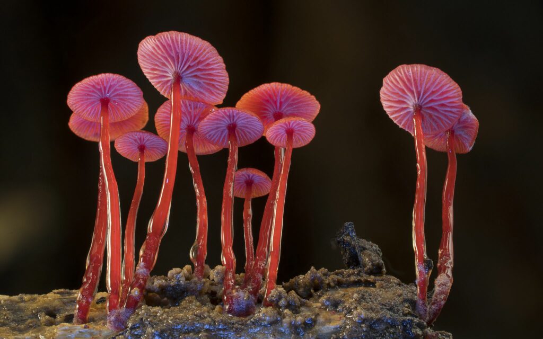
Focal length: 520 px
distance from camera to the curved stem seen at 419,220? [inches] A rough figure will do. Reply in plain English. The curved stem seen at 419,220 lies at roughly 2 inches from the camera.
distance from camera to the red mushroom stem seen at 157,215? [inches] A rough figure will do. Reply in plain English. The red mushroom stem seen at 157,215 lies at roughly 2 inches from the camera.
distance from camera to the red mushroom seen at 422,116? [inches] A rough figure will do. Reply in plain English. The red mushroom seen at 422,116 lies at roughly 2 inches from the camera.
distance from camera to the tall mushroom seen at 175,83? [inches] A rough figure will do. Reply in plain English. The tall mushroom seen at 175,83 lies at roughly 2 inches from the camera.
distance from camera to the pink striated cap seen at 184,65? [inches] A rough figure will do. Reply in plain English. The pink striated cap seen at 184,65 lies at roughly 2 inches from the camera.
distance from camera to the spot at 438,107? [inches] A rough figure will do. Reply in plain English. The spot at 438,107 lies at roughly 2 inches from the camera.
